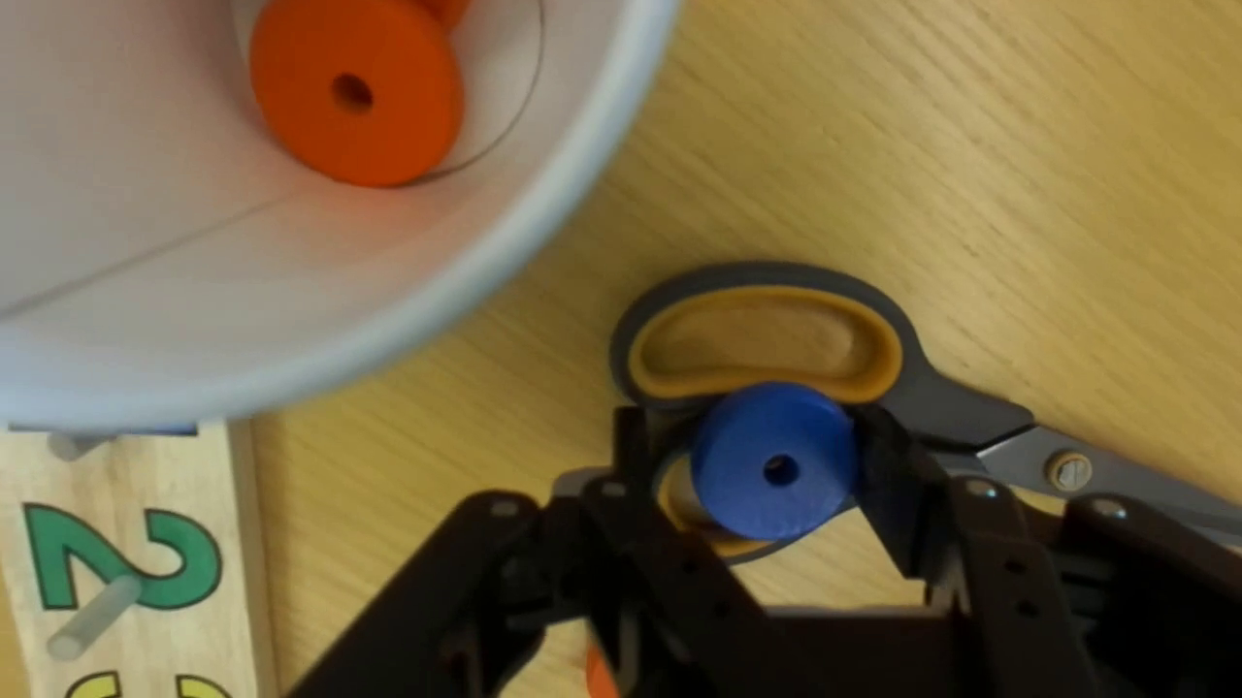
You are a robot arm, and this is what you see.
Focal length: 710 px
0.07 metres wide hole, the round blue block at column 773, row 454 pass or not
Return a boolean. true
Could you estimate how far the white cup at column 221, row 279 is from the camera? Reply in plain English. About 0.083 metres.
